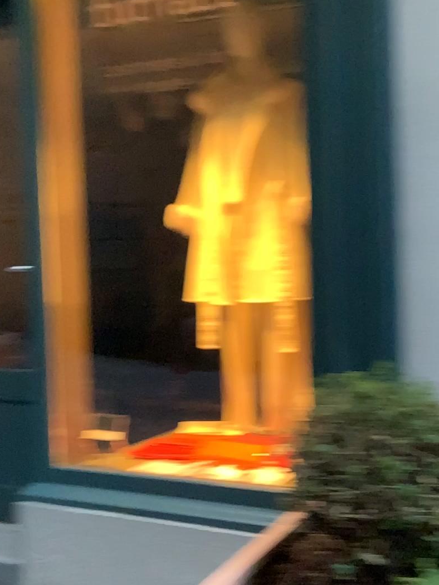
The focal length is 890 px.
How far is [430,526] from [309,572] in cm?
26

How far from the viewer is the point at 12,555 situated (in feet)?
9.80

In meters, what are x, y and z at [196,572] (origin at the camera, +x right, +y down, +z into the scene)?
(-0.07, 0.85, 2.70)

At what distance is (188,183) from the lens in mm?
3314

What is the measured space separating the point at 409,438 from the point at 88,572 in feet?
4.97

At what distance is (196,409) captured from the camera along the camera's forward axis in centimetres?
315

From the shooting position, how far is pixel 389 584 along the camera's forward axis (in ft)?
5.58

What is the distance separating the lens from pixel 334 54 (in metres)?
2.34

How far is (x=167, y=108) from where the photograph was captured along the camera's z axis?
11.0 feet

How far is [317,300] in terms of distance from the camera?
94.0 inches

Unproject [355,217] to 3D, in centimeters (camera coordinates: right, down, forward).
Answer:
(36, -20, 238)

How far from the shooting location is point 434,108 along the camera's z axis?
7.40 ft

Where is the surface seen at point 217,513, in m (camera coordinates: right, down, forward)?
(-0.01, 0.65, 2.63)

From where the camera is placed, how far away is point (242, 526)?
2.57 m

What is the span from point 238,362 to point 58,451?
0.68 meters

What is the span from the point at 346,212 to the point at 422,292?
11.5 inches
